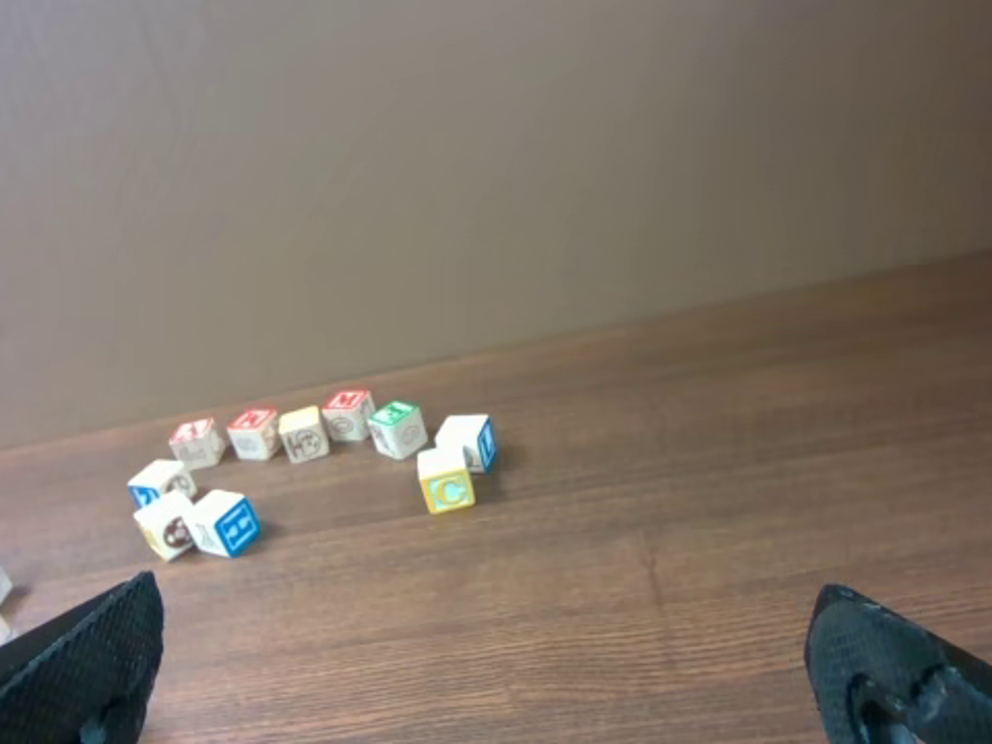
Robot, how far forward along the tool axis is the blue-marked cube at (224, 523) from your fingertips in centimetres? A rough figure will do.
About 27 centimeters
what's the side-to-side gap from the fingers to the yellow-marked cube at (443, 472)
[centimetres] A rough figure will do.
3 centimeters to the left
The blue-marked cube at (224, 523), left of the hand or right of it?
Left
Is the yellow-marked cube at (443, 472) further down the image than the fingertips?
No
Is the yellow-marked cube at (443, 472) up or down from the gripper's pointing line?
Down
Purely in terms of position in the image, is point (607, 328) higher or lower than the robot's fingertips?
Higher
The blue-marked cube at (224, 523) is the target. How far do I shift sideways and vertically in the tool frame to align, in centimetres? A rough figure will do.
17 centimeters to the left; 19 centimeters down
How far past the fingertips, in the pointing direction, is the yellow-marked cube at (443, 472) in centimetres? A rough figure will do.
About 28 centimeters
